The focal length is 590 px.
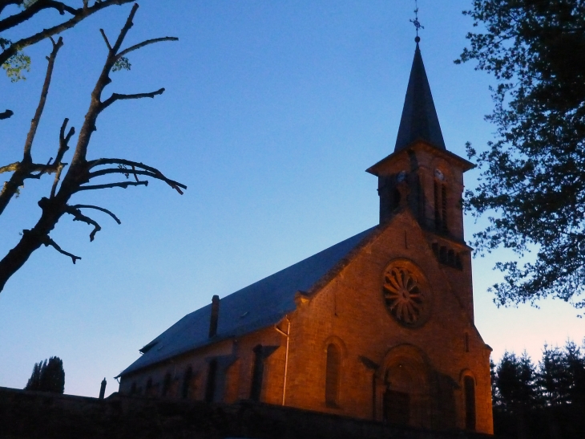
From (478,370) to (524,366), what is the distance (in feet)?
94.5

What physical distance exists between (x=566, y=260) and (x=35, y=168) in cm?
1458

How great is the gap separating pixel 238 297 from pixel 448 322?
14674 mm

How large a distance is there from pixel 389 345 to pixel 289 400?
19.2 feet

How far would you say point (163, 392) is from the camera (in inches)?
1406

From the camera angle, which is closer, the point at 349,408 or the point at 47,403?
the point at 47,403

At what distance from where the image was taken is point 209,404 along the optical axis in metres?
19.1

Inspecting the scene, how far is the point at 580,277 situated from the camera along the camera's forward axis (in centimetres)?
1753

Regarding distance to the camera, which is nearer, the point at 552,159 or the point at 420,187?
the point at 552,159

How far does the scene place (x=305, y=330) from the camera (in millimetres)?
23750

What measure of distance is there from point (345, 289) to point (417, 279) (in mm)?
5194

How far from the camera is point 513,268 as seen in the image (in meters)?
18.5

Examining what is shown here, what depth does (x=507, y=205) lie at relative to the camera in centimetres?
1767

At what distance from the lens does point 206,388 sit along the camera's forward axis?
29281mm

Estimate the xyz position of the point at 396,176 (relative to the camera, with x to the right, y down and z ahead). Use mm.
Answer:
(7184, -2996, 40531)

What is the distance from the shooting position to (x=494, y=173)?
18.2 m

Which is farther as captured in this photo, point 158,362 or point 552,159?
point 158,362

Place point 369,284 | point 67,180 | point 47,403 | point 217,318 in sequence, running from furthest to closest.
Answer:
point 217,318 → point 369,284 → point 47,403 → point 67,180

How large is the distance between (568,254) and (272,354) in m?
11.8

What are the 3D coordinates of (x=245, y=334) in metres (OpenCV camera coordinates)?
(-2.17, 5.31, 27.11)

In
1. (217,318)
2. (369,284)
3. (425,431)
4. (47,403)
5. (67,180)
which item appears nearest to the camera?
(67,180)

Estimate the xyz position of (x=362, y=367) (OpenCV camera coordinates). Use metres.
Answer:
(2.96, 6.27, 24.75)

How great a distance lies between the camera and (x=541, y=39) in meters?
15.4
